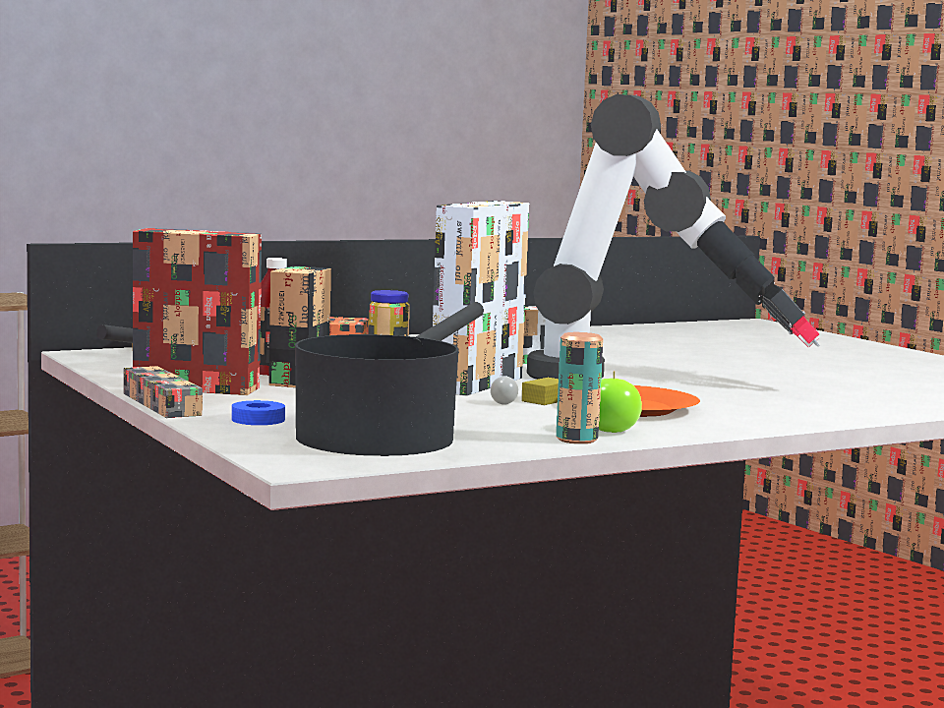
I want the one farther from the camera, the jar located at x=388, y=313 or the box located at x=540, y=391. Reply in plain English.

The jar sits farther back.

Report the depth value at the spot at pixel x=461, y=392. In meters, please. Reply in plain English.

2.20 m or so.

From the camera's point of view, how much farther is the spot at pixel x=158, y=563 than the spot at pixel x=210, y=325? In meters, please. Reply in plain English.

Approximately 0.50 m.

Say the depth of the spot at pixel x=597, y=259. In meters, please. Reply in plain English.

That's 2.33 m.

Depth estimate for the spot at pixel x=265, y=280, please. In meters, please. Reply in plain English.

Maybe 2.30 m.

